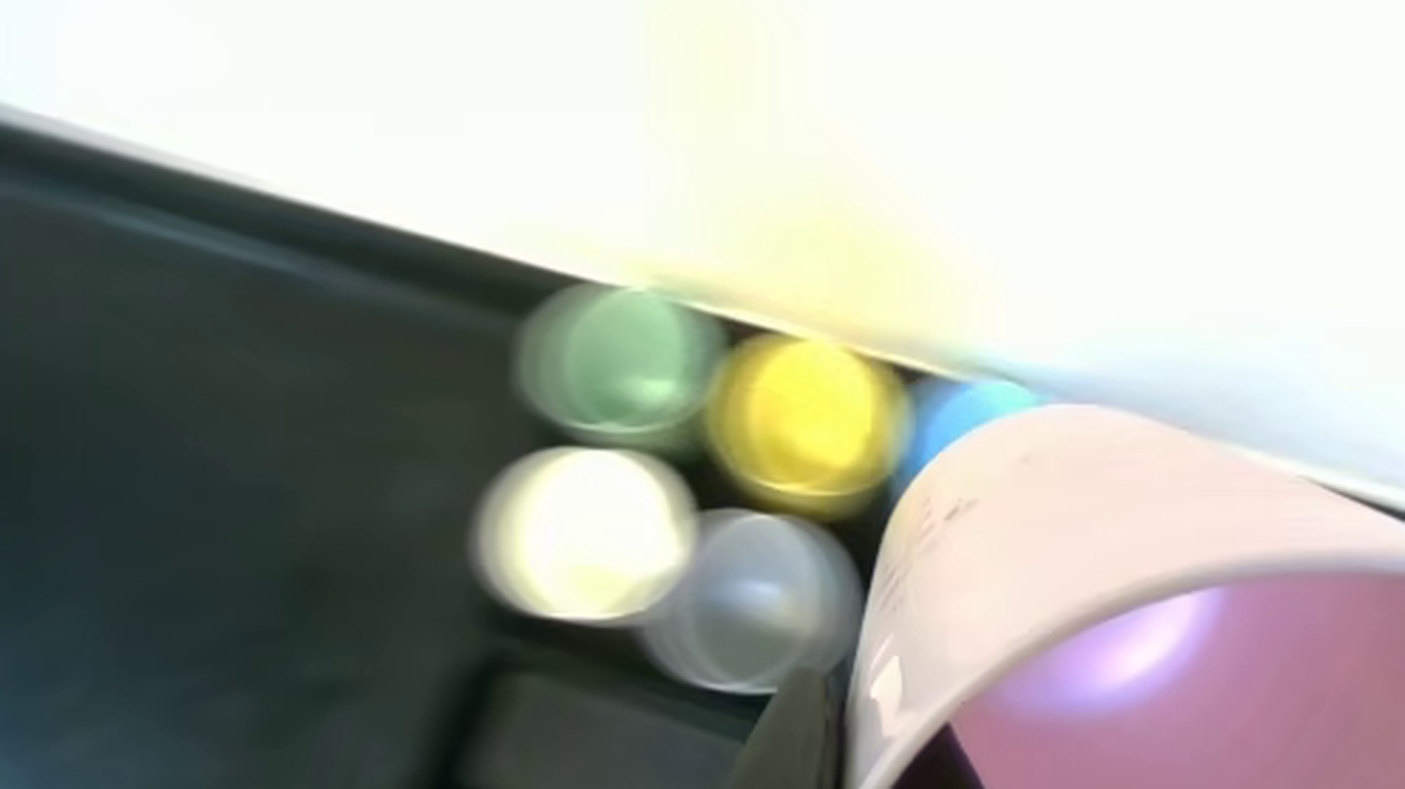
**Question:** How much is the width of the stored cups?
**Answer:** Approximately 0.074 m.

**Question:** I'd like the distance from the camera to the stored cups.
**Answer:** I'd say 0.393 m.

